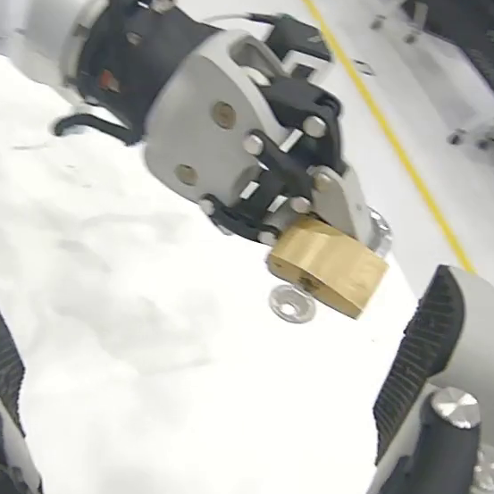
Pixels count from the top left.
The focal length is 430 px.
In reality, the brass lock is thirty millimetres wide.
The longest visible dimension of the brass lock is forty-six millimetres.
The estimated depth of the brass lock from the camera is one hundred eighty millimetres.
